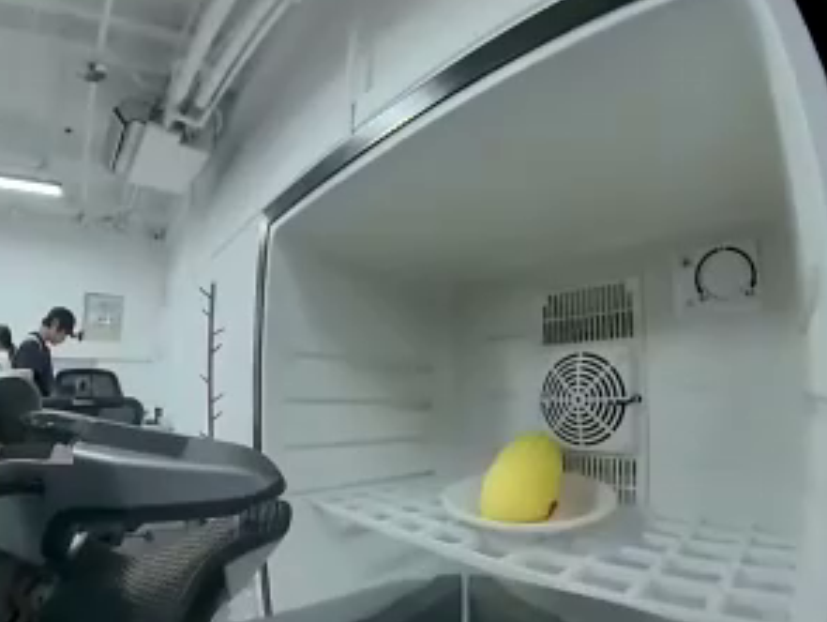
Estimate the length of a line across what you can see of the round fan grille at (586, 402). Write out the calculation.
Actual size ~ 7.7 cm
Edge pixels: (552, 368), (614, 430)
Size in the image = sqrt((614 - 552)**2 + (430 - 368)**2) = 88 px
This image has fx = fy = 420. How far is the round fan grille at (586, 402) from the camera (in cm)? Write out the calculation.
Depth = focal length * actual size / size in the image = 420 * 7.7 / 88 = 36.8 cm
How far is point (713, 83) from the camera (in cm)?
15.3
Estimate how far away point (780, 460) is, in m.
0.256
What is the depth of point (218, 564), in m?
0.140
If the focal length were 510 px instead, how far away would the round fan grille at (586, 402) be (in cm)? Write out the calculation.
Depth = focal length * actual size / size in the image = 510 * 7.7 / 88 = 44.6 cm
